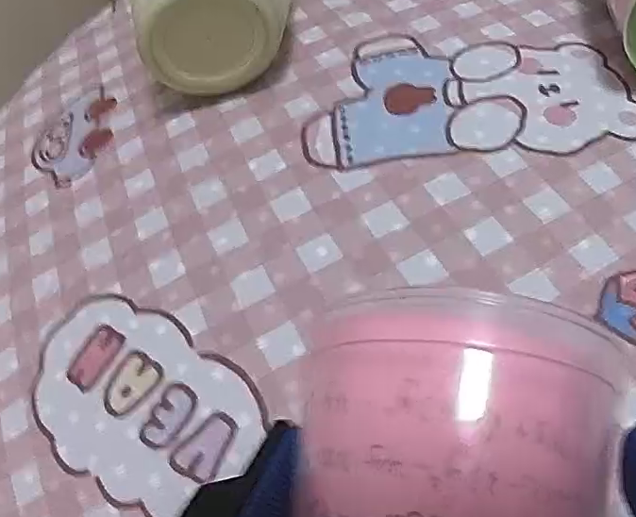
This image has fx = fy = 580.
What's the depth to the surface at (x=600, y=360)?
Looks like 9.4cm.
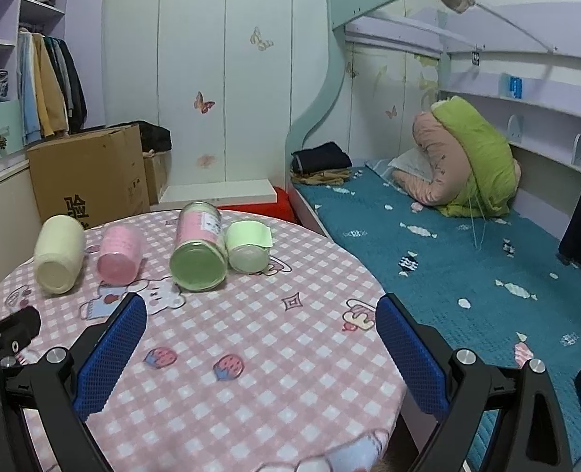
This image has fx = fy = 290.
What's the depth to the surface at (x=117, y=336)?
Looks like 8.2cm.
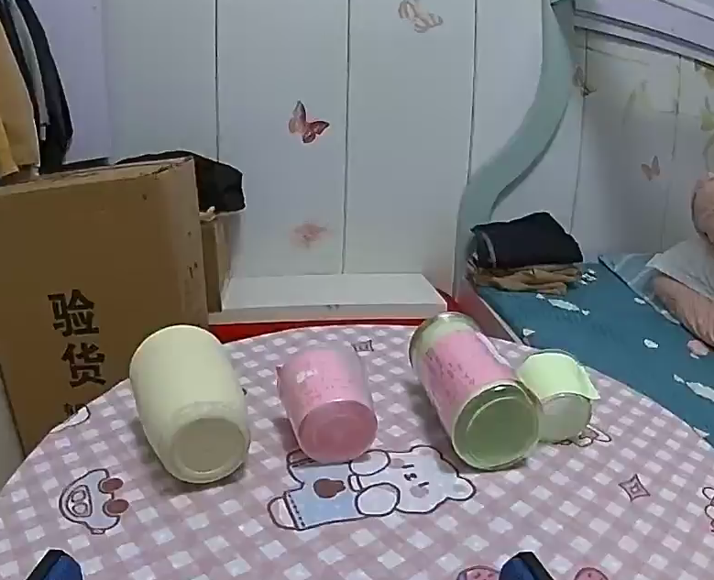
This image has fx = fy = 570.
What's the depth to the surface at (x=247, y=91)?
Looks like 162.9cm.
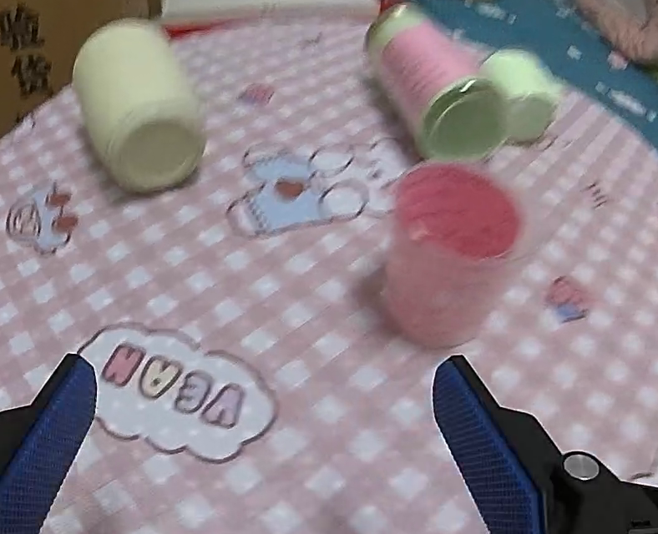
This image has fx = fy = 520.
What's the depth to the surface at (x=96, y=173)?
Looks like 31.5cm.
